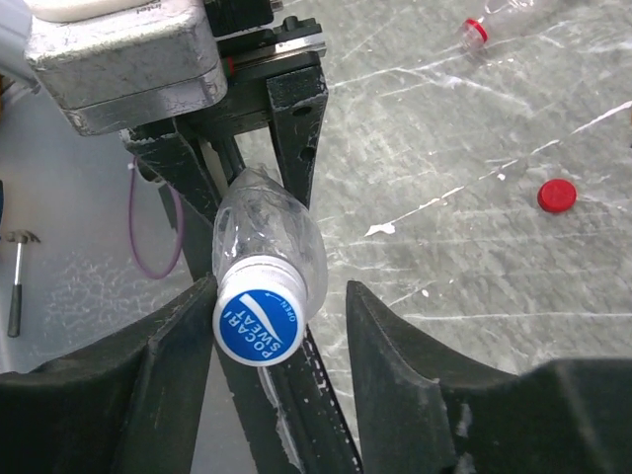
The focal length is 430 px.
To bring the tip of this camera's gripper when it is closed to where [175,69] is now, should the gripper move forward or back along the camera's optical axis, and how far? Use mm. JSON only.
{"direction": "back", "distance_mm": 49}

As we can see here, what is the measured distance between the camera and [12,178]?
69.9cm

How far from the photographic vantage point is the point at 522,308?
42.1 centimetres

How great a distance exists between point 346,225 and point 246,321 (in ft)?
1.212

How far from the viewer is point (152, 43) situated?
93 mm

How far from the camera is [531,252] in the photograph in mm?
426

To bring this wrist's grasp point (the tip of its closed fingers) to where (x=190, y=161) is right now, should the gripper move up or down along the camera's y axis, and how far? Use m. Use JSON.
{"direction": "up", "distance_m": 0.049}

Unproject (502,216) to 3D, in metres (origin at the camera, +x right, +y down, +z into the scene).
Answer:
(0.187, -0.020, 0.440)

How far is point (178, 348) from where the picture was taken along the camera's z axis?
0.097 metres

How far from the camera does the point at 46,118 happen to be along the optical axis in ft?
2.263

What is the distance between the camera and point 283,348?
5.26 inches

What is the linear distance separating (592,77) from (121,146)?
23.40 inches

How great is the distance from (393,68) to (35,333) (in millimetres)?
632

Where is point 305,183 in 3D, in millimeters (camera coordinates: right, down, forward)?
(-5, -26, 205)

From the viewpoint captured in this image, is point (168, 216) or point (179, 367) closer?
point (179, 367)

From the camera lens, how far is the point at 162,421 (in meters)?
0.087

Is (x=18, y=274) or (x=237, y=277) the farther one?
(x=18, y=274)

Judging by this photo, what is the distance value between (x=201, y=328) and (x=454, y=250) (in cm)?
37.2

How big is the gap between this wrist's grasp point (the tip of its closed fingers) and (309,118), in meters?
0.068

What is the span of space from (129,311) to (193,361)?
20.38 inches

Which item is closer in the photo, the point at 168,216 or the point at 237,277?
the point at 237,277

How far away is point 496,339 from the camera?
424mm

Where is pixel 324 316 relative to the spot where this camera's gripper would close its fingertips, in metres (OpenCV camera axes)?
(0.021, 0.072, 0.336)

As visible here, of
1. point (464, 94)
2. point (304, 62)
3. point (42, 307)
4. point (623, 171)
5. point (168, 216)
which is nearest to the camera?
point (304, 62)

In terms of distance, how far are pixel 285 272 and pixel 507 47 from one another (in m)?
0.444

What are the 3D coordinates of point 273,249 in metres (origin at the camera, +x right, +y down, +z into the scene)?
(-0.017, 0.005, 0.163)

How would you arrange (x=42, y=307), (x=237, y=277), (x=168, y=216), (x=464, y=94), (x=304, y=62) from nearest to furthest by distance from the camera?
(x=237, y=277)
(x=304, y=62)
(x=464, y=94)
(x=168, y=216)
(x=42, y=307)
